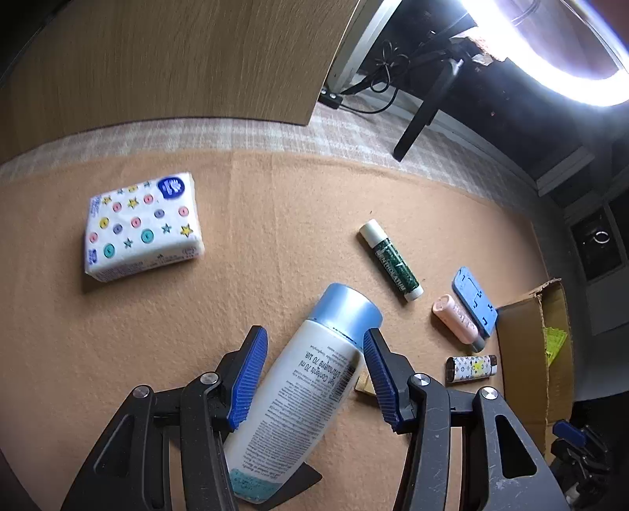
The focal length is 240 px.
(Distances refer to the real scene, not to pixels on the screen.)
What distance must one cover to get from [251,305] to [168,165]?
0.130 m

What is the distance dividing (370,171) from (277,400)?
0.212 metres

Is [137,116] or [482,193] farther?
[482,193]

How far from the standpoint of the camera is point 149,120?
0.161 meters

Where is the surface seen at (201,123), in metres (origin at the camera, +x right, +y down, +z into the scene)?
(-0.108, -0.136, 0.179)

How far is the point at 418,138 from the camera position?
30.4cm

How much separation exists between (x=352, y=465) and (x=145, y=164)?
10.70 inches

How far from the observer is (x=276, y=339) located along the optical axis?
139mm

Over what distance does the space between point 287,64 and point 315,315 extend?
8.21 inches

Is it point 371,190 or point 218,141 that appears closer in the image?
point 218,141

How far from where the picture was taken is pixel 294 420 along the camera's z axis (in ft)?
0.334

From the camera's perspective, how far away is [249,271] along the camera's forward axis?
0.487ft

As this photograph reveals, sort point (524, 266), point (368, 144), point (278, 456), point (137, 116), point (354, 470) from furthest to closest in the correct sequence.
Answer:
point (524, 266)
point (368, 144)
point (137, 116)
point (354, 470)
point (278, 456)

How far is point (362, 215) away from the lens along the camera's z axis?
0.197 meters

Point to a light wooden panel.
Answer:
(177, 59)

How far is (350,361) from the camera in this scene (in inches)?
4.78

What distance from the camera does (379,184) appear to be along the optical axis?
8.65 inches

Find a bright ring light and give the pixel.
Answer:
[558,59]

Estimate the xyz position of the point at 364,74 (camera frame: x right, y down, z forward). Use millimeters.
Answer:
(66, -263, 244)
